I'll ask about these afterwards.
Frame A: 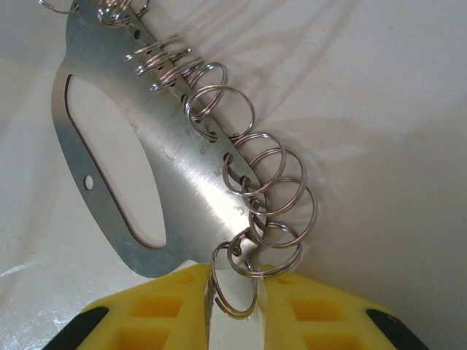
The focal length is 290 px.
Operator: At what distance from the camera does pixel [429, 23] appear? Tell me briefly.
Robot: About 77 mm.
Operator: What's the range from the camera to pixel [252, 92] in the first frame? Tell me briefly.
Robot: Depth: 102 mm.
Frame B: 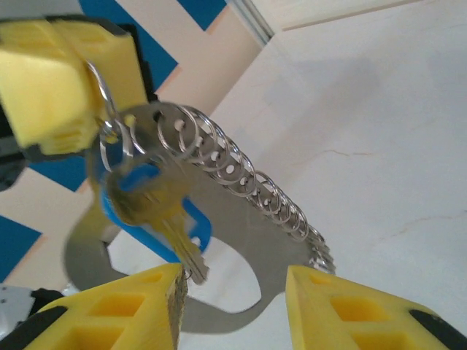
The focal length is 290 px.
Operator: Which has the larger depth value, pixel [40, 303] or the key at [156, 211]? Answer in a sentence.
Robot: I'd go with pixel [40, 303].
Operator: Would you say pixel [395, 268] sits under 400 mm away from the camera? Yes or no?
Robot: Yes.
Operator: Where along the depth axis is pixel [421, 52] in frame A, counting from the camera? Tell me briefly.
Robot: Approximately 78 mm.
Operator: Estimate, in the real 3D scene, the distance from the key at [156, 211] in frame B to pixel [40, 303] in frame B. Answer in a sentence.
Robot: It comes to 441 mm.
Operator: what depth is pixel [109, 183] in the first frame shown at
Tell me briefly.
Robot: 139 mm or so.
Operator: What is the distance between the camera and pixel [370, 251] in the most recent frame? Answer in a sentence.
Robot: I'd estimate 284 mm.
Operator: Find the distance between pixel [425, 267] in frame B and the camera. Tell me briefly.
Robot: Estimated at 246 mm.
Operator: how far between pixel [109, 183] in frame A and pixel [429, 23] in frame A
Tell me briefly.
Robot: Roughly 137 mm.
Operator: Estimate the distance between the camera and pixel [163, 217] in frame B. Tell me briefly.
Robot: Roughly 112 mm.
